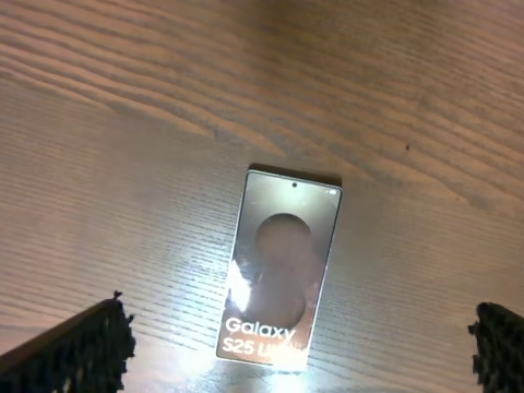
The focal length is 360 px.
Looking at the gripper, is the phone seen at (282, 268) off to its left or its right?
Left.
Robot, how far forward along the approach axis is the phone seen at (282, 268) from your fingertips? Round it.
About 16 cm.
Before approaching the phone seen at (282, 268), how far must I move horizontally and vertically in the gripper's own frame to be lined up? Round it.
Left 2 cm, down 11 cm.
